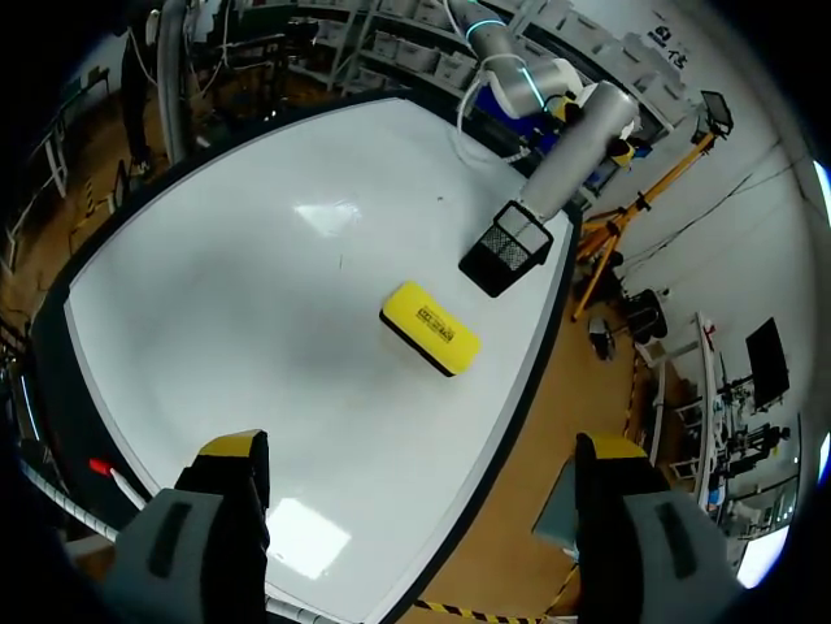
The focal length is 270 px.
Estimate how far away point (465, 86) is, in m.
1.46
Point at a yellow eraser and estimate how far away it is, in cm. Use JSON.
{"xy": [410, 312], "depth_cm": 29.0}
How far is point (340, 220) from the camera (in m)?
0.33
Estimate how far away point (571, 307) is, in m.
1.76
